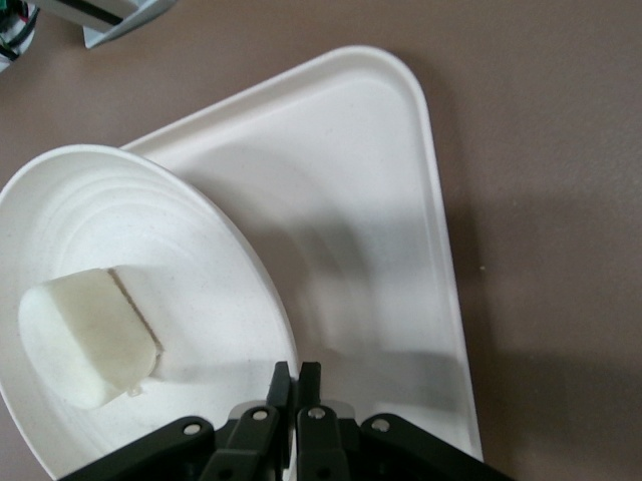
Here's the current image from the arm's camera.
point (x=531, y=186)-the bun @ (x=90, y=336) closer to camera	point (x=531, y=186)
the tray @ (x=382, y=200) farther than point (x=269, y=395) by	29 millimetres
estimated depth of the plate @ (x=119, y=200)	184 millimetres
depth to point (x=625, y=149)	122 millimetres
